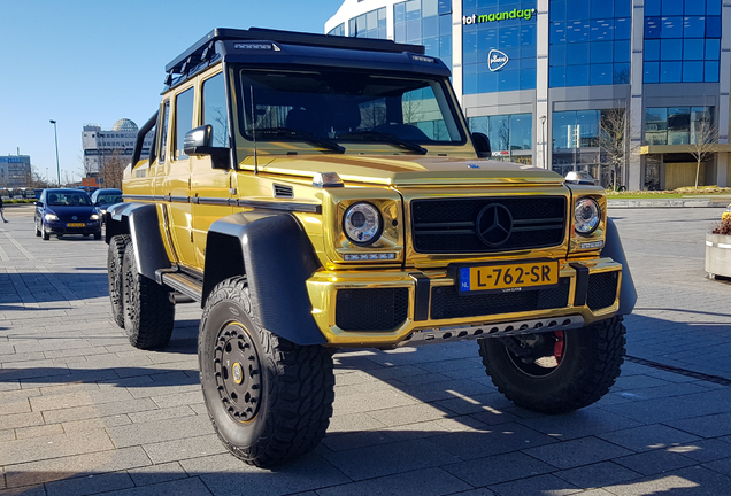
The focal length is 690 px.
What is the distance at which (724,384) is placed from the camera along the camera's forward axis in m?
5.38

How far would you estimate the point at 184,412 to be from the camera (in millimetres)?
4840

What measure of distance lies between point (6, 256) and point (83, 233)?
5.69 meters

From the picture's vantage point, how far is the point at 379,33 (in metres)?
55.1

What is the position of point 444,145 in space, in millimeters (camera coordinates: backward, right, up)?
(-5035, 571, 746)

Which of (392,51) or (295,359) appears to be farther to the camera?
(392,51)

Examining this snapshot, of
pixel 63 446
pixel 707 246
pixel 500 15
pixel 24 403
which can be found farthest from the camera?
pixel 500 15

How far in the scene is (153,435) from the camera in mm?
4375

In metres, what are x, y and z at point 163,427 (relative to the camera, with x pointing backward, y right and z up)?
(-4.53, -1.32, -1.17)

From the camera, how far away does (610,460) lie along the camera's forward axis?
391cm

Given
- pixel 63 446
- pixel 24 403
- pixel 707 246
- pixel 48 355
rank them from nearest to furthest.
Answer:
pixel 63 446
pixel 24 403
pixel 48 355
pixel 707 246

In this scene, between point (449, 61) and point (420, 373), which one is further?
point (449, 61)

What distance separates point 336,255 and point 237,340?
863 mm

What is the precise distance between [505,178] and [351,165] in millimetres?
849

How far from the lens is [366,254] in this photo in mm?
3436

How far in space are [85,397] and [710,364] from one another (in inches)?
201

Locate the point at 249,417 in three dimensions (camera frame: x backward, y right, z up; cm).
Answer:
(-375, -62, -91)

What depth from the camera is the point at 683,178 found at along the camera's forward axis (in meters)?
56.6

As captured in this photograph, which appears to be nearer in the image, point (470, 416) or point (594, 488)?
point (594, 488)

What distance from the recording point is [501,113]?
52.2 m

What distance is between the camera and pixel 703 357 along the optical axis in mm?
6180

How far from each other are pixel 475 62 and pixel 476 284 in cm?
5105

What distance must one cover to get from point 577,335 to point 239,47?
115 inches
